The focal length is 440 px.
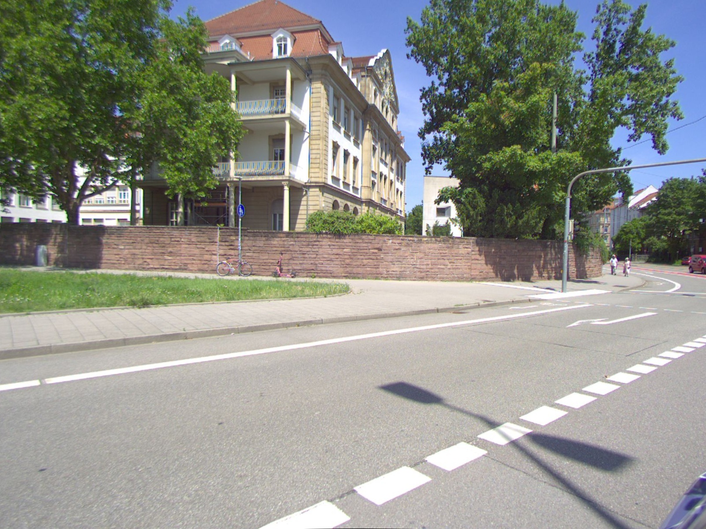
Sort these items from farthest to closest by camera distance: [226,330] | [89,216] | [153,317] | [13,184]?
1. [89,216]
2. [13,184]
3. [153,317]
4. [226,330]

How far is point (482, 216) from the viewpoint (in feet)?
75.8

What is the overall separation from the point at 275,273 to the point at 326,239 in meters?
2.94

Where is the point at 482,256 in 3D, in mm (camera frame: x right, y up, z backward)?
(6946, 391, -23411)

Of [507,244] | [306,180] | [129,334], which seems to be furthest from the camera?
[306,180]

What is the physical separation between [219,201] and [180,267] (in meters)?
15.1

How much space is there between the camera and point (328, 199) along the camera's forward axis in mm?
34804

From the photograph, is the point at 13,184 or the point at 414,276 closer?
the point at 414,276

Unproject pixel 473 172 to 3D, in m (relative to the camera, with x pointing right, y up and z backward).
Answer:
(7.19, 5.31, -25.96)

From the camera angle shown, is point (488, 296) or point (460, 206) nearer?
point (488, 296)

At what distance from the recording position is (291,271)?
2128cm

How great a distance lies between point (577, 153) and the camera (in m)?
20.8

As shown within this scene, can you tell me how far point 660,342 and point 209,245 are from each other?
62.6 feet

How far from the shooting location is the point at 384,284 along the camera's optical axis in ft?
61.5

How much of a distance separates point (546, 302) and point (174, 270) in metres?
17.3

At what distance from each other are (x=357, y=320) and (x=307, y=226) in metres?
12.6

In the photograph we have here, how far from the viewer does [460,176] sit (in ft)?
82.0

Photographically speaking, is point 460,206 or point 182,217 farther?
point 182,217

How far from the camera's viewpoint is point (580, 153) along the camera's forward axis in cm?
2372

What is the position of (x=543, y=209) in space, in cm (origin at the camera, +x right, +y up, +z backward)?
(1009, 280, -2298)

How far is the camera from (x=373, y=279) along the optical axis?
2109cm

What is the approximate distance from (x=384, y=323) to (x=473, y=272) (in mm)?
14666

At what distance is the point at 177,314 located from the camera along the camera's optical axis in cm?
939
